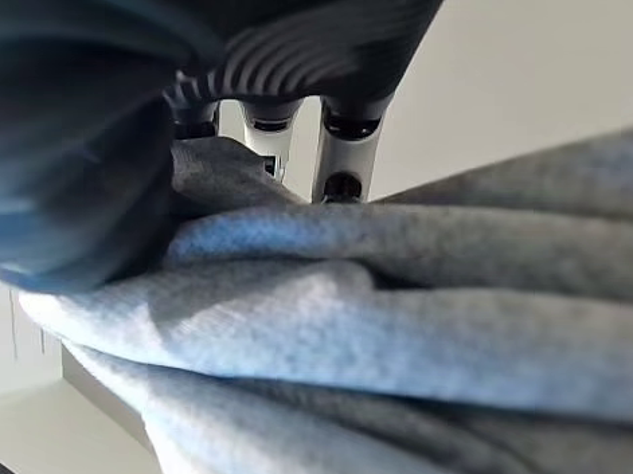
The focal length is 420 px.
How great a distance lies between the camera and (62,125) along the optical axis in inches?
2.07

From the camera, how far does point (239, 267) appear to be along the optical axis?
7.2 cm

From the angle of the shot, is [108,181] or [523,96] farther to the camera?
[523,96]

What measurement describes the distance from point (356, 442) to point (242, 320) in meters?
0.025

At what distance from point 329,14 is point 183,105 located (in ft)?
0.116

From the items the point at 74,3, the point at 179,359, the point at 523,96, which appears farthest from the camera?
the point at 523,96

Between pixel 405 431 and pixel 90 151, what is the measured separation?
0.207ft

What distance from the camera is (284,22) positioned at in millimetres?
68

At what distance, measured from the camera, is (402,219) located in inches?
2.73

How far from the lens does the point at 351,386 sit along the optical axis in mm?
65

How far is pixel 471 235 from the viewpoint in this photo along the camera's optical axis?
6.6 centimetres

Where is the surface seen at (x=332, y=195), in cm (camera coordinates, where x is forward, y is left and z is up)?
(12.1, -0.4, 1.2)

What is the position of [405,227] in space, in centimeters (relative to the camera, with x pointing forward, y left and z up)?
(6.9, -1.4, 0.1)

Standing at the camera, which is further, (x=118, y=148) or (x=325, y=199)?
(x=325, y=199)

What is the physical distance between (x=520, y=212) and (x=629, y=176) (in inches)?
0.50

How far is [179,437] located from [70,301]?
1.25 inches

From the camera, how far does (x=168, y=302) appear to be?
0.230ft

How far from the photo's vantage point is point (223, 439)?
2.60 inches

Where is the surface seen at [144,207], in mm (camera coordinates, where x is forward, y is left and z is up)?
(69, 29, 5)

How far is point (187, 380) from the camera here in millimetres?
71

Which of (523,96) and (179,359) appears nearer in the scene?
(179,359)

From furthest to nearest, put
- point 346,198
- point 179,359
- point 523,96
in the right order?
point 523,96, point 346,198, point 179,359
